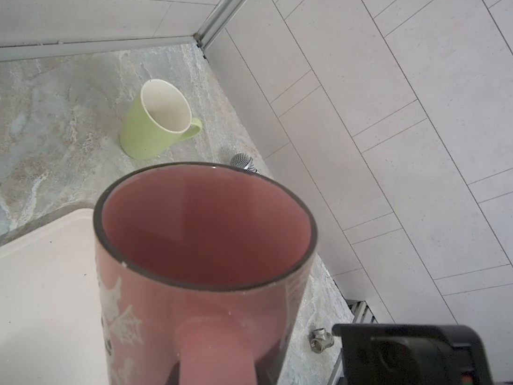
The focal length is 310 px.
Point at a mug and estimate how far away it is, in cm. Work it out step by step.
Location: (177, 126)
Edge pixels: (118, 135), (186, 100)
Span in pixels = sqrt((186 - 118)**2 + (135 - 100)**2) = 76 px
Actual span ~ 11.4 cm
Depth = focal length * actual span / span in pixels = 310 * 11.4 / 76 = 46.5 cm
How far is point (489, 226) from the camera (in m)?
0.571
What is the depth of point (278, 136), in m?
0.749
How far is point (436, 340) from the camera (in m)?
0.107
